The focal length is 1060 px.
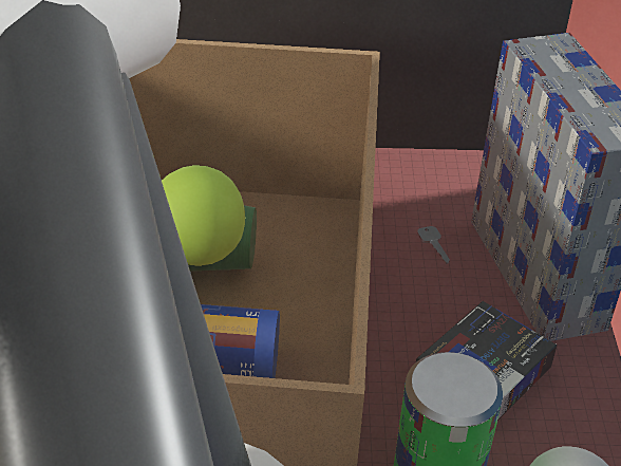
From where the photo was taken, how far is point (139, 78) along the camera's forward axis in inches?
38.66

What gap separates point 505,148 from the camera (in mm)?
937

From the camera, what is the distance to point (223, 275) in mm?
969

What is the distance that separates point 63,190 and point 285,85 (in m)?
0.662

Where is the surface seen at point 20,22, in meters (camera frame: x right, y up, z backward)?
(-0.100, 0.072, -0.362)

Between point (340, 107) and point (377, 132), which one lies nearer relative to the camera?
point (340, 107)

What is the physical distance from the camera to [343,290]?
3.151 ft

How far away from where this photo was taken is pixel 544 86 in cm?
85.6

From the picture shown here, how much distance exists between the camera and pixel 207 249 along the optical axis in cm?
84.0

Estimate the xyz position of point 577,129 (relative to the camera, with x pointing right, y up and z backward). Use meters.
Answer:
(0.202, 0.078, -0.813)

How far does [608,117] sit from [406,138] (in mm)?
451

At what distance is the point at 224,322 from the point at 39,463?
1.822 ft

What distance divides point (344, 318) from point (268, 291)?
7.5cm

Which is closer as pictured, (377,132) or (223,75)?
(223,75)

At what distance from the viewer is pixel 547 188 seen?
869mm

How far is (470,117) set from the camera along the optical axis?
124.1 centimetres
